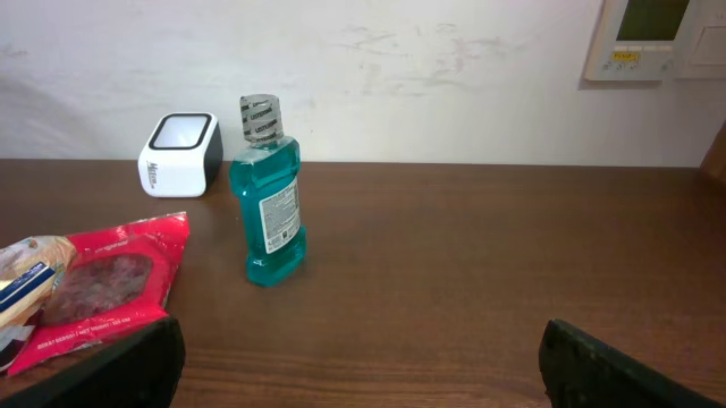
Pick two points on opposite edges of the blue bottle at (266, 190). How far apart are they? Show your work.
Real size ≈ 5.8 cm
Opposite edges: (234, 193), (297, 188)
Apparent size = sqrt((297 - 234)^2 + (193 - 188)^2) = 63 px
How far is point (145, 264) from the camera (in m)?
0.34
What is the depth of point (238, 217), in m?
0.48
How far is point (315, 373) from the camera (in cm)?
27.6
